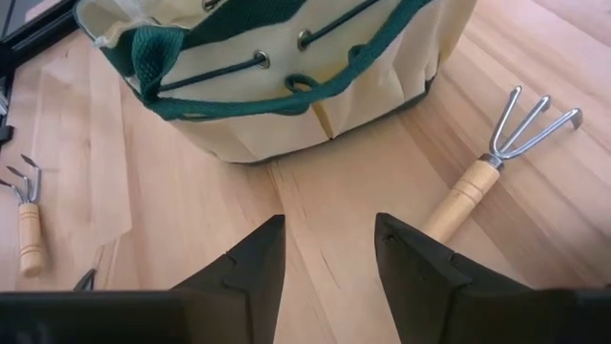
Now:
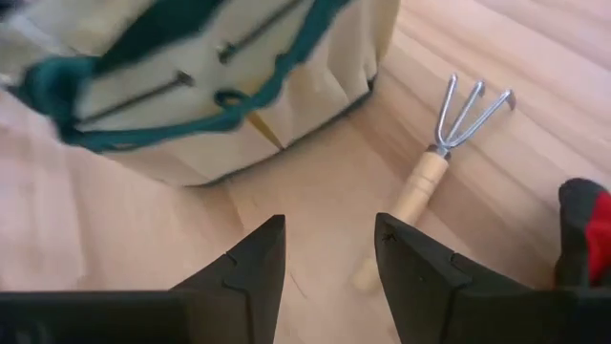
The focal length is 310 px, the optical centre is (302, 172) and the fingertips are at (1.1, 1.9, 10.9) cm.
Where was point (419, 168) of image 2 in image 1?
[468, 176]
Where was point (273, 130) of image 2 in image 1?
[330, 119]
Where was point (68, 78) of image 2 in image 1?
[159, 46]
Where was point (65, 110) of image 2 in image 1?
[151, 75]
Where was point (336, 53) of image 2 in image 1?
[403, 52]
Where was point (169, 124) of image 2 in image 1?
[238, 101]
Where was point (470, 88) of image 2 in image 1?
[533, 102]
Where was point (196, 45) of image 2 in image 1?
[279, 29]
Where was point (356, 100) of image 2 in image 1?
[410, 100]
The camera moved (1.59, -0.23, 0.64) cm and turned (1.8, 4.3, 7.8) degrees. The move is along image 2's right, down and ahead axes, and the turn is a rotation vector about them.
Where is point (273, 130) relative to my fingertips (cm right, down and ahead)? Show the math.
Match in image 1: (330, 119)
Lens distortion: small
Corrected for the turn = (330, 119) rotated by (-1.8, -4.3, -7.8) degrees = (300, 127)
Disparity in x = 300 − 273 = 27 px
Pixels from centre = 300 − 302 = -2 px
Depth = (focal length × move right − pixels from centre × move ahead) / disparity = (310 × 1.59 − (-2) × 0.64) / 27 = (492.9 − (-1.28)) / 27 = 494.18 / 27 = 18.3 cm
Right of the camera = (x − centre x) × depth / focal length = (273 − 302) × 18.3 / 310 = -1.7 cm
Down from the camera = (y − centre y) × depth / focal length = (130 − 172) × 18.3 / 310 = -2.5 cm
Offset = (right, down, depth) − fingertips = (-1.7, -2.5, 18.3) − (1.1, 1.9, 10.9) = (-2.8, -4.4, 7.4) cm
Between the fingers? no
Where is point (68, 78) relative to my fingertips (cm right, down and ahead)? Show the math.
Match in image 1: (159, 46)
Lens distortion: small
Corrected for the turn = (159, 46) rotated by (-1.8, -4.3, -7.8) degrees = (116, 75)
Disparity in x = 116 − 68 = 48 px
Pixels from centre = 116 − 302 = -186 px
Depth = (focal length × move right − pixels from centre × move ahead) / disparity = (310 × 1.59 − (-186) × 0.64) / 48 = (492.9 − (-119.04)) / 48 = 611.94 / 48 = 12.7 cm
Right of the camera = (x − centre x) × depth / focal length = (68 − 302) × 12.7 / 310 = -9.6 cm
Down from the camera = (y − centre y) × depth / focal length = (78 − 172) × 12.7 / 310 = -3.9 cm
Offset = (right, down, depth) − fingertips = (-9.6, -3.9, 12.7) − (1.1, 1.9, 10.9) = (-10.7, -5.8, 1.8) cm
Between the fingers? no
